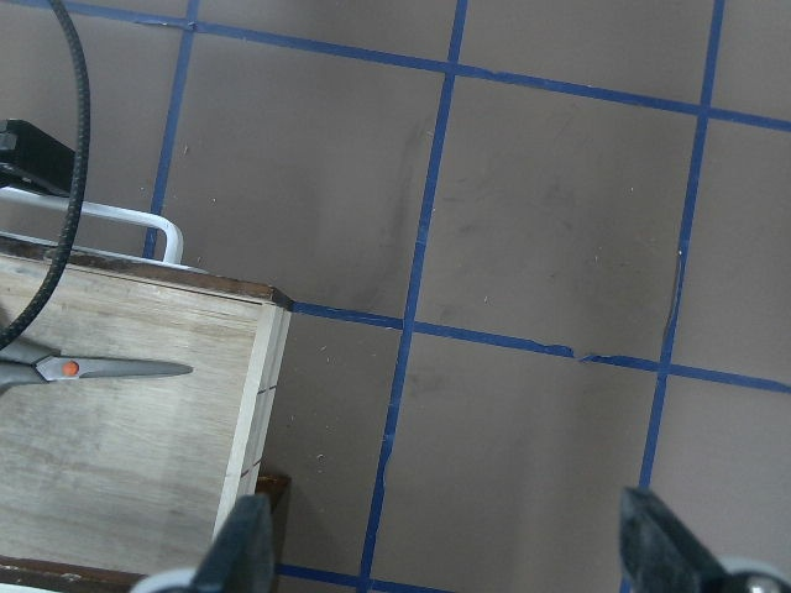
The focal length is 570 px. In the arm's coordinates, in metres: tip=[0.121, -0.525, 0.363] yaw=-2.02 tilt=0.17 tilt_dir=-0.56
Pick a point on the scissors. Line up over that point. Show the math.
Scissors: at (29, 363)
Going straight down, the gripper lands at: (408, 388)
Offset right in the picture ≈ -0.265 m
Offset up in the picture ≈ 0.033 m
Picture right, in the arm's axes = (cos(yaw), sin(yaw)) = (cos(-2.02), sin(-2.02)) = (-0.434, -0.901)
Picture up, in the arm's axes = (-sin(yaw), cos(yaw)) = (0.901, -0.434)
Move = offset right × picture right + offset up × picture up = -0.265 × (-0.434, -0.901) + 0.033 × (0.901, -0.434) = (0.145, 0.224) m
New position = tip + move = (0.121, -0.525) + (0.145, 0.224) = (0.266, -0.301) m
Distance to move = √(0.145² + 0.224²) = 0.267 m
Already lined up (within 0.02 m)? 0.267 ≥ 0.02, so no
